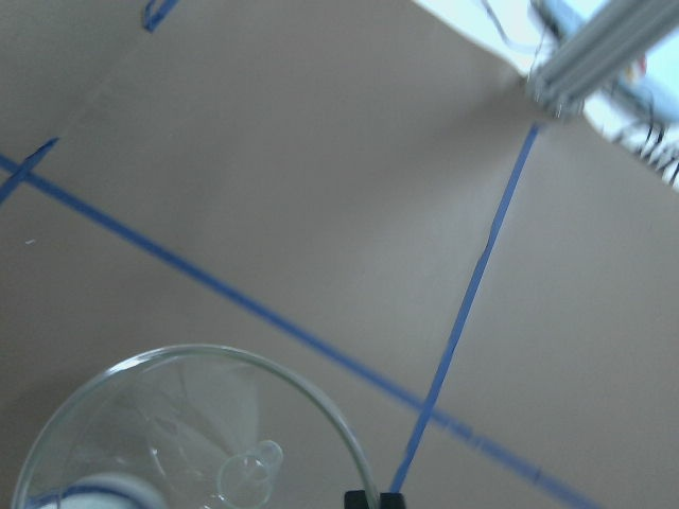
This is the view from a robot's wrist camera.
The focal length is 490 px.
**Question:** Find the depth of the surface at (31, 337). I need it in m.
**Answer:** 0.312 m

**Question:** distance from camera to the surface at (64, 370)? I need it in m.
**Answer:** 0.316 m

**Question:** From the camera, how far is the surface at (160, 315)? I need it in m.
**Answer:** 0.359 m

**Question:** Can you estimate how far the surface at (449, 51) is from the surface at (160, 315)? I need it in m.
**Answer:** 0.412 m

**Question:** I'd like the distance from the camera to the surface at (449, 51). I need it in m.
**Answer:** 0.544 m

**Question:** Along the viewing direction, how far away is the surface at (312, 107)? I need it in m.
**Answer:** 0.492 m

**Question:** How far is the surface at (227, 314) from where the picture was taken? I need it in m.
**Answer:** 0.386 m

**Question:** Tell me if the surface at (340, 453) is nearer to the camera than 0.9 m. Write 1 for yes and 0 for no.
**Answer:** 1

